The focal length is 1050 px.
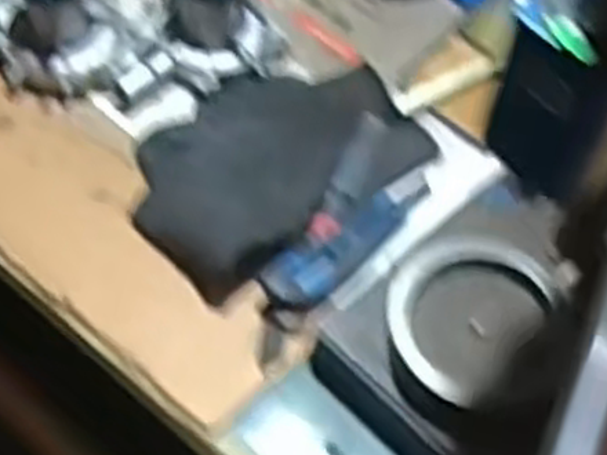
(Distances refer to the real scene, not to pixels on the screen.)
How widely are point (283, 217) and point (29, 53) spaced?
27.2 centimetres

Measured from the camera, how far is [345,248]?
821mm

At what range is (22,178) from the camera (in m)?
0.862

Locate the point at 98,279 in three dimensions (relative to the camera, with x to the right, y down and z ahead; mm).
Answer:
(-154, 39, 814)

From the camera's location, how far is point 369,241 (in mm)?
830

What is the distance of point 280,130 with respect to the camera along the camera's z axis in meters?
0.894

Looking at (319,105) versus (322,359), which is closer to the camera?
(322,359)

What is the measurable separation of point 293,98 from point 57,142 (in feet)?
0.652

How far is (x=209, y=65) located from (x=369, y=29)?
6.38 inches

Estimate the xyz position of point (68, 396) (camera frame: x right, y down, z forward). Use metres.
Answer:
(-0.336, 0.242, 1.557)

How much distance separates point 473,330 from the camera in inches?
29.29

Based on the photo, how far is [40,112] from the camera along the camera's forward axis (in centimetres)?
89.2

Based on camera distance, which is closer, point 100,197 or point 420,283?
point 420,283

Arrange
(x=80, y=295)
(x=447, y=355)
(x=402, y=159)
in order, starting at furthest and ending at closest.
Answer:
(x=402, y=159) > (x=80, y=295) > (x=447, y=355)

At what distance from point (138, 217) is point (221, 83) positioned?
0.472 ft

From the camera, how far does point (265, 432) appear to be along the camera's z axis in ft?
2.492

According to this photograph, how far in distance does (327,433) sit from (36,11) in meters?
0.413

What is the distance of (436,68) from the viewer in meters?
0.937

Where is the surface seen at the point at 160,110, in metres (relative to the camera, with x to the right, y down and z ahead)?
(-0.120, -0.099, 0.896)

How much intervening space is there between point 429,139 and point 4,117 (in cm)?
35.4

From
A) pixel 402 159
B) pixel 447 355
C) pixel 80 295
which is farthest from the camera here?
pixel 402 159

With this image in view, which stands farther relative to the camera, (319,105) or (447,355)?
(319,105)

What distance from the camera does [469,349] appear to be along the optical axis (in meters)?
0.737
